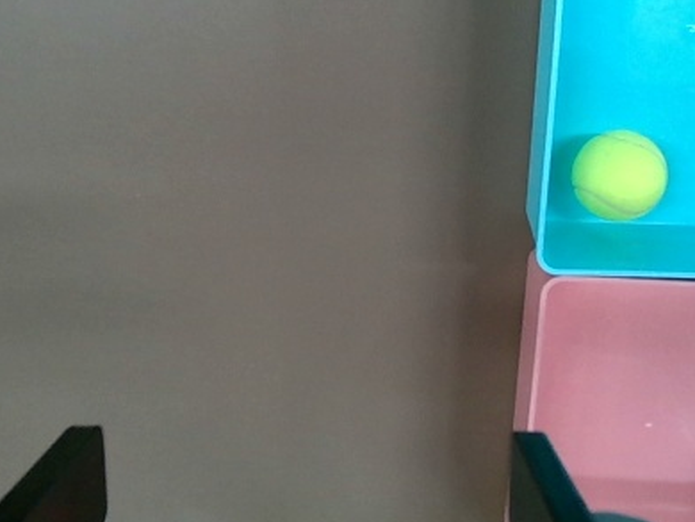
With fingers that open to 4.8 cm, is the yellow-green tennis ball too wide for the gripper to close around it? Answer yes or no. yes
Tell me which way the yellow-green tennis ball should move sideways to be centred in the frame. left
